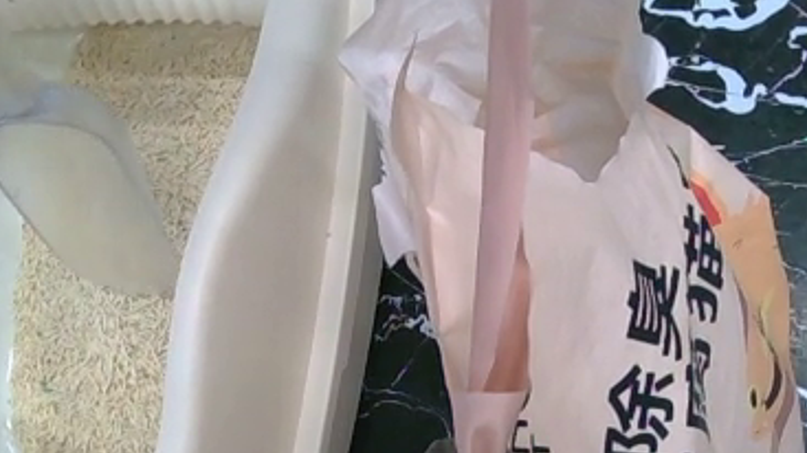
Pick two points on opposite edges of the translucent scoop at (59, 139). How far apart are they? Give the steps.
Real size ≈ 5.6 cm
Edge pixels: (4, 190), (102, 102)
Size in pixels = √((102 − 4)² + (190 − 102)²) = 132 px
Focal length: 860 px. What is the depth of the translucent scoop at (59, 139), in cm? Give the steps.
Depth = focal length × real size / size in pixels = 860 × 5.6 / 132 = 36.5 cm
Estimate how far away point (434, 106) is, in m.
0.144
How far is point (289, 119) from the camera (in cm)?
33.9
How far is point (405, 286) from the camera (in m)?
0.444
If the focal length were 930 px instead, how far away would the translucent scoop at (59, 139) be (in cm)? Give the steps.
Depth = focal length × real size / size in pixels = 930 × 5.6 / 132 = 39.5 cm
